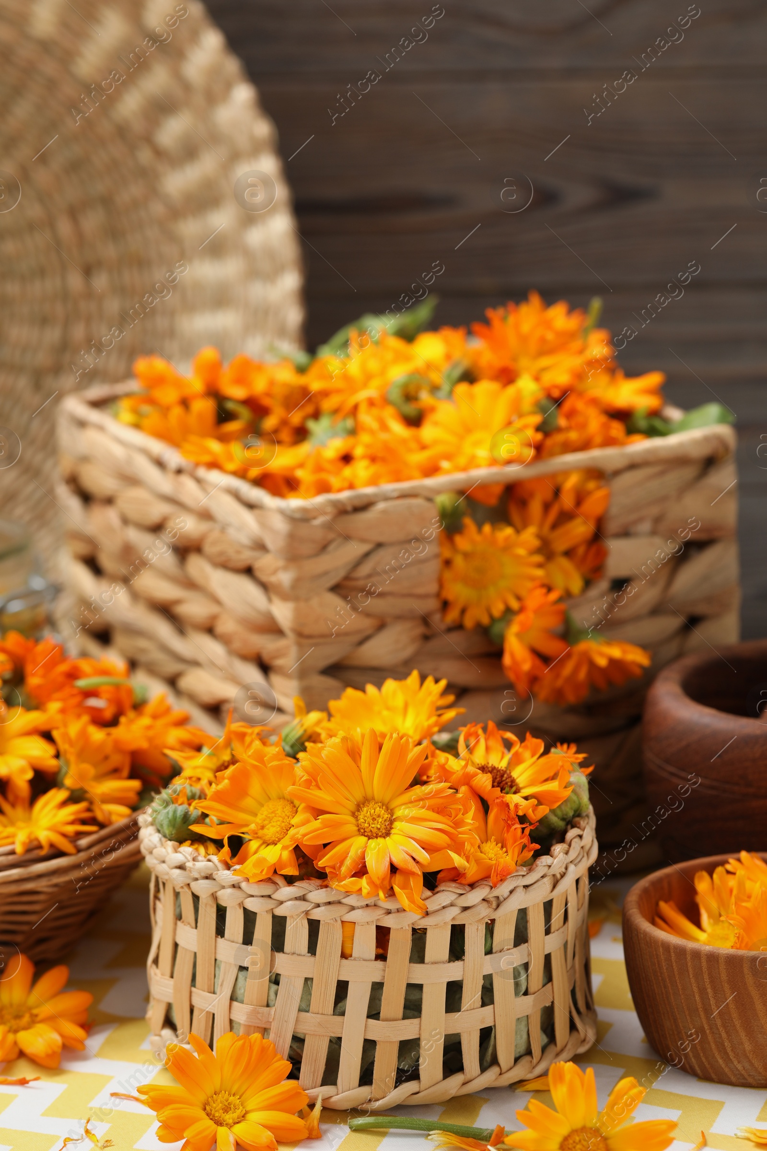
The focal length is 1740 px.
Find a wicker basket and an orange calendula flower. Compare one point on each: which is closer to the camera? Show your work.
Wicker basket: at (397, 558), depth ~ 68.1 cm
Orange calendula flower: at (372, 814), depth ~ 57.7 cm
Comparison: 57.7 < 68.1
Closer to the camera: orange calendula flower
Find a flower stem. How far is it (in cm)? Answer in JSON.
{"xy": [420, 1126], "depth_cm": 57.9}
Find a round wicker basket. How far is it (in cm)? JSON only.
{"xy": [377, 993], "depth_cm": 58.0}
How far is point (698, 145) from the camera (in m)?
0.994
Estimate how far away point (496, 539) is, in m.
0.694
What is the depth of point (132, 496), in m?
0.775
